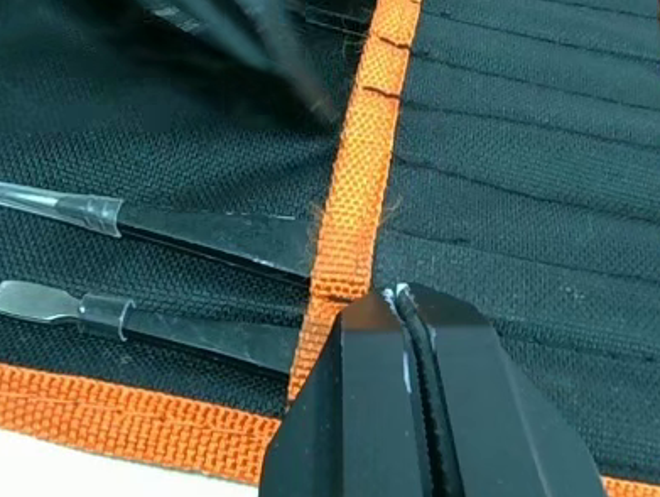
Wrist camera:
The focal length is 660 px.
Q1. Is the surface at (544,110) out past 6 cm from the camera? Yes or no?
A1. Yes.

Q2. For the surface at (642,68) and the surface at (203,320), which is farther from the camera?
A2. surface at (642,68)

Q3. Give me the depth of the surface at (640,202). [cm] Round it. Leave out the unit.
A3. 12

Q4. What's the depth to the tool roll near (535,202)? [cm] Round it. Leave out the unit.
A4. 11

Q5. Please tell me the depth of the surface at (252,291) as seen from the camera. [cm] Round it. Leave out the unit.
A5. 11

